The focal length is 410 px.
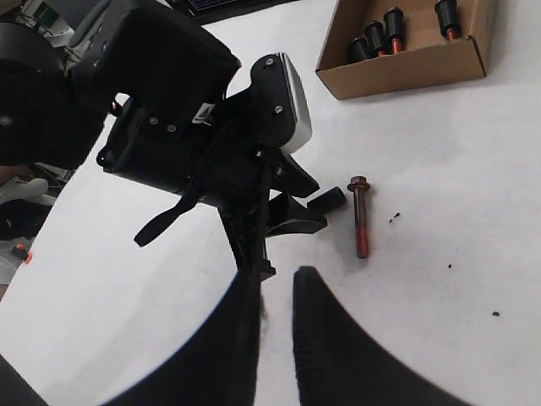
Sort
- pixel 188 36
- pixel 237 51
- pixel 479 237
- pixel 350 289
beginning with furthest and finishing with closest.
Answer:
1. pixel 237 51
2. pixel 350 289
3. pixel 479 237
4. pixel 188 36

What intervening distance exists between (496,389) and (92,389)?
410 millimetres

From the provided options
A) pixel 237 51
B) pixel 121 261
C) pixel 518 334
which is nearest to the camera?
pixel 518 334

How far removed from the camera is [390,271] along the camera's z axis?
1.094 ft

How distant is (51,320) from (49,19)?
1.98m

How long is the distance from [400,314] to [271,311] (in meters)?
0.12

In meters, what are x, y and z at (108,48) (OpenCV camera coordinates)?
(-0.082, -0.068, 0.206)

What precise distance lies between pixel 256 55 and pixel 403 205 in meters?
0.34

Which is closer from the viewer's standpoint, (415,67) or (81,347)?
(415,67)

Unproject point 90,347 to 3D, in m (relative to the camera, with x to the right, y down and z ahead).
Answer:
(-0.220, 0.193, 0.500)

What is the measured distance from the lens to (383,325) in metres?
0.32

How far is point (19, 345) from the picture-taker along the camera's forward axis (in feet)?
1.94

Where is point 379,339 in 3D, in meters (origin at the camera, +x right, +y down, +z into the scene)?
(0.078, 0.115, 0.314)

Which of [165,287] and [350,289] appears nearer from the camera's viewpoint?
[350,289]

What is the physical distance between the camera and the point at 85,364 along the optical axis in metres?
0.49

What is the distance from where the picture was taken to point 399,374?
2.81 inches

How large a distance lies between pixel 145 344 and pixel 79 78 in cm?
32.4

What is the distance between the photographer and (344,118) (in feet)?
1.44

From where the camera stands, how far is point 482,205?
317 millimetres

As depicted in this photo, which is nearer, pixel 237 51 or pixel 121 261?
pixel 121 261

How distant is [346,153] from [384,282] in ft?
0.46

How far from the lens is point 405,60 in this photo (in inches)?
14.68

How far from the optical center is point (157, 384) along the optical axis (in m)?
0.07
